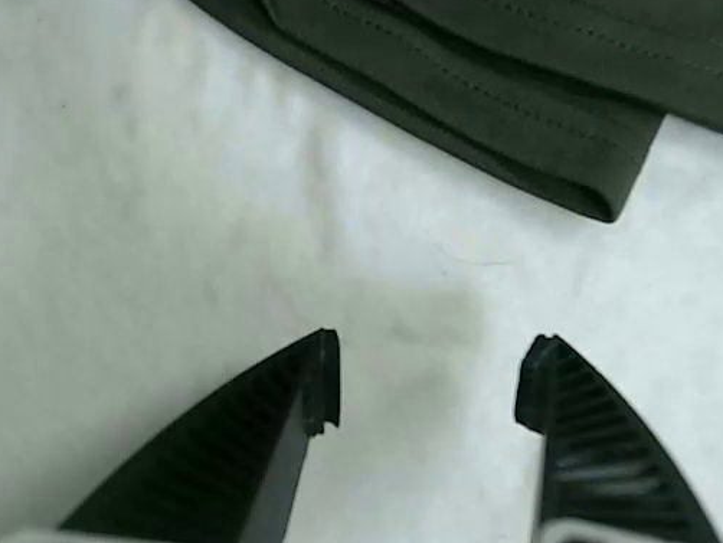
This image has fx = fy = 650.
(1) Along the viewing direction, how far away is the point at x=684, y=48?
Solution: 14.7 centimetres
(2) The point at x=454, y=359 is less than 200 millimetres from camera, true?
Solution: Yes
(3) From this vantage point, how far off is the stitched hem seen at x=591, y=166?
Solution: 14.4 centimetres
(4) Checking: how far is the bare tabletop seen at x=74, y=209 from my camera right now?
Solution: 14.8 centimetres
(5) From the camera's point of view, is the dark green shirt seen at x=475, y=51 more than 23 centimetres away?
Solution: No
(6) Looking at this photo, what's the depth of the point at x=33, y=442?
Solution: 14.0 centimetres
